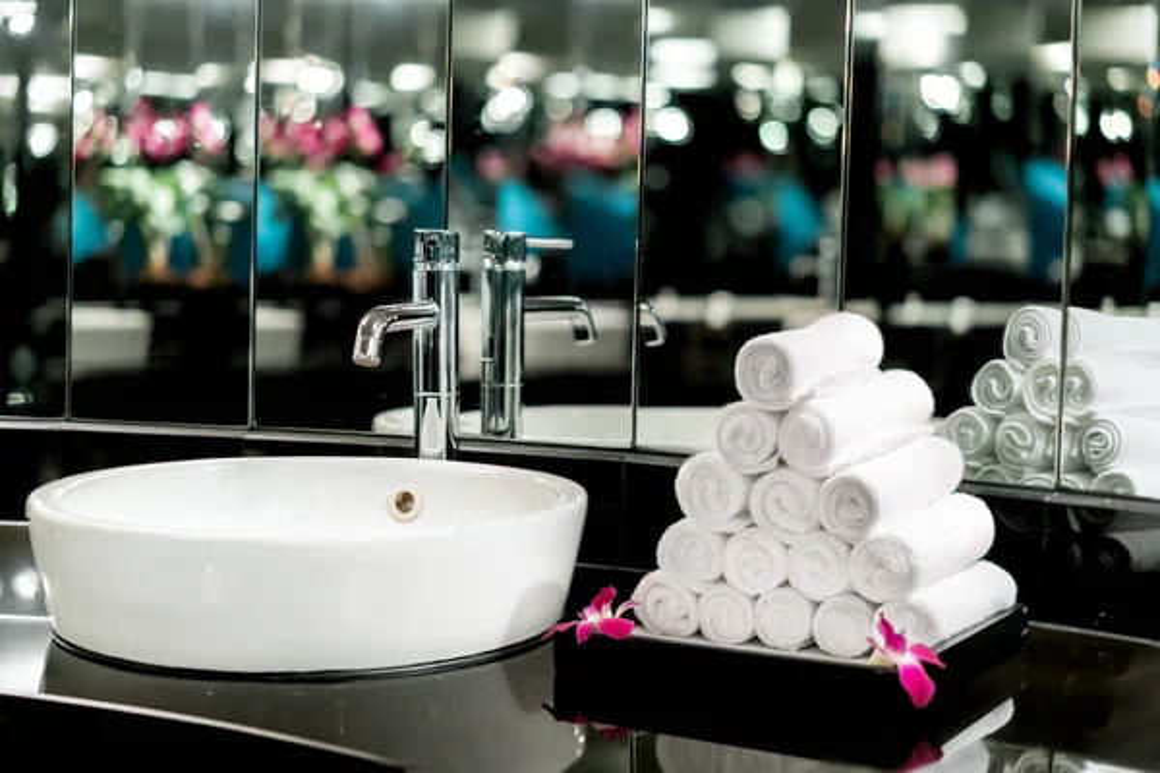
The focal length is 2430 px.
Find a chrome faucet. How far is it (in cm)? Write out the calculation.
Location: (426, 341)
Endpoints: (422, 229), (428, 457)
Apparent size = √((428 - 422)² + (457 - 229)²) = 228 px
Real size ≈ 19.4 cm
Distance = focal length × real size / apparent size = 2430 × 19.4 / 228 = 206.8 cm
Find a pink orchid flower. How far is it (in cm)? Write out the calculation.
Location: (600, 619)
Endpoints: (544, 634), (638, 605)
Apparent size = √((638 - 544)² + (634 - 605)²) = 98 px
Real size ≈ 7.1 cm
Distance = focal length × real size / apparent size = 2430 × 7.1 / 98 = 176.1 cm
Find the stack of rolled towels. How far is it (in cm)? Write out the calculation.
Location: (822, 507)
Endpoints: (660, 634), (930, 406)
Apparent size = √((930 - 660)² + (634 - 406)²) = 353 px
Real size ≈ 25.1 cm
Distance = focal length × real size / apparent size = 2430 × 25.1 / 353 = 172.8 cm
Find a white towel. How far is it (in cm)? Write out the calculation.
Location: (807, 360)
Endpoints: (737, 383), (880, 337)
Apparent size = √((880 - 737)² + (383 - 337)²) = 150 px
Real size ≈ 10.8 cm
Distance = focal length × real size / apparent size = 2430 × 10.8 / 150 = 175.0 cm
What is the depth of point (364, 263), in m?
2.395
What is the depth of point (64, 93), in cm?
245.8
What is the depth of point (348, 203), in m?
2.392
